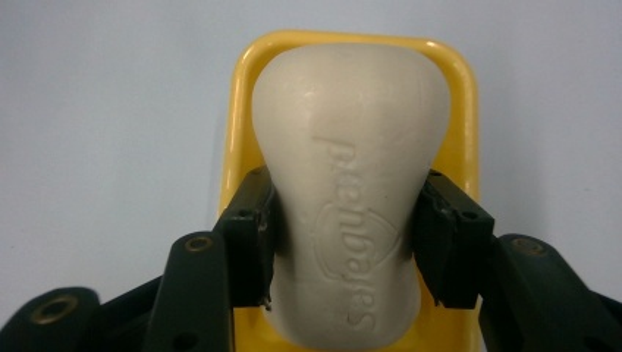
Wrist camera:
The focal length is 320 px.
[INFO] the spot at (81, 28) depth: 157 millimetres
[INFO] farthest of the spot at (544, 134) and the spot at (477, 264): the spot at (544, 134)
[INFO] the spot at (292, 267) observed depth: 78 millimetres
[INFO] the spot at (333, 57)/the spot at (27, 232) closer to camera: the spot at (333, 57)
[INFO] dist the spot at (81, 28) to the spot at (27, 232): 101 millimetres
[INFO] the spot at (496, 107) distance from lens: 155 millimetres
